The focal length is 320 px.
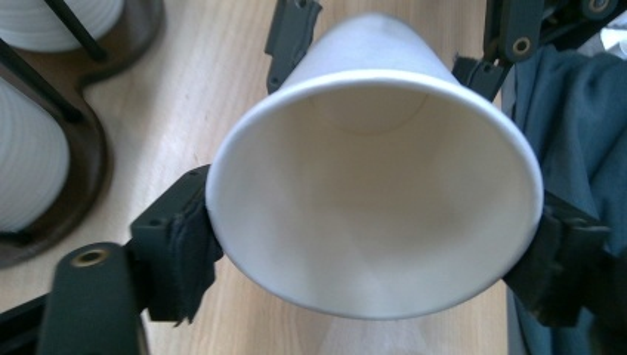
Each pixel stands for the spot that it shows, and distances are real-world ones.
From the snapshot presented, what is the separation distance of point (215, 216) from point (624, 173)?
0.962ft

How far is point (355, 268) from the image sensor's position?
9.8cm

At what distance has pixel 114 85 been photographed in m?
0.188

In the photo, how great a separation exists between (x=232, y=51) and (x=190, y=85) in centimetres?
3.6

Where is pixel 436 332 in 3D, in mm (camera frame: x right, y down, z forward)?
(74, 93, 193)

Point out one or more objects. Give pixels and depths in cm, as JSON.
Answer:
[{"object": "cup", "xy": [374, 184], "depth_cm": 12.4}]

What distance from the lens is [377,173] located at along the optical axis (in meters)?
0.127

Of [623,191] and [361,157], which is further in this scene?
[623,191]

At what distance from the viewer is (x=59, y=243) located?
0.532 ft

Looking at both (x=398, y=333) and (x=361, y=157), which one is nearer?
(x=361, y=157)

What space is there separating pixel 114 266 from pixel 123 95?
0.531 feet

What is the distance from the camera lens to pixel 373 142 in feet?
0.459

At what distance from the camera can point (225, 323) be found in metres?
0.170

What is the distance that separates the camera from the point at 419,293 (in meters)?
0.087

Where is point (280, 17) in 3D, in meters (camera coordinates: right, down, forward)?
(-0.010, -0.049, 0.098)

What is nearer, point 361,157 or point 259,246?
point 259,246

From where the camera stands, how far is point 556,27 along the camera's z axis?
0.343 ft
